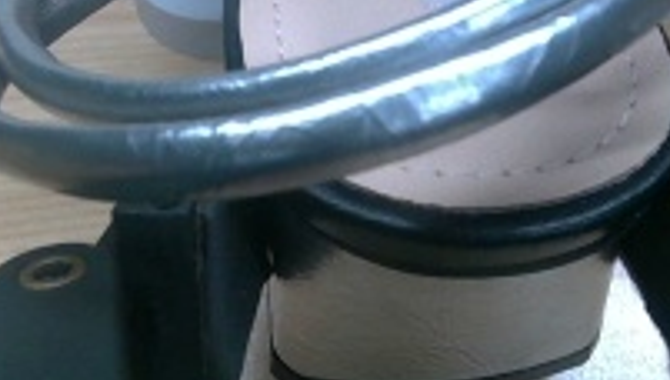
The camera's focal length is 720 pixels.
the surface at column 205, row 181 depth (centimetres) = 6.3
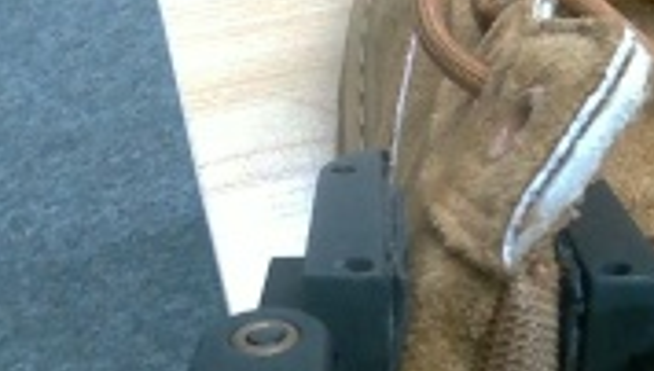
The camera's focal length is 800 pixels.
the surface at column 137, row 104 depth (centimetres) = 91.0
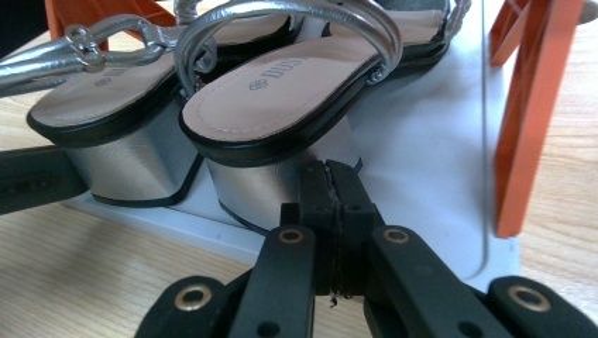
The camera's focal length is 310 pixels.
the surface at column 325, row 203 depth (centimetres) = 7.8
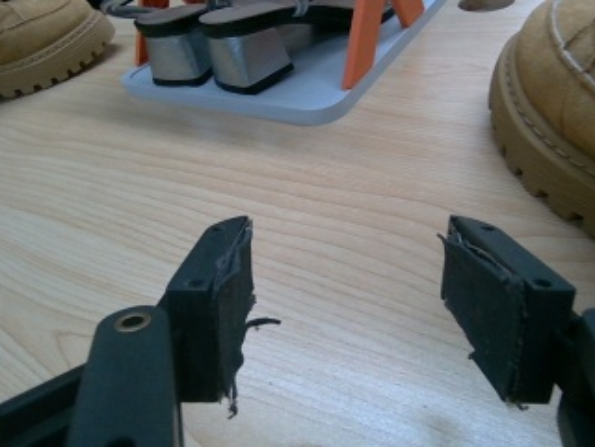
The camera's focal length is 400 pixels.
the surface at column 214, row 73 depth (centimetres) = 32.2
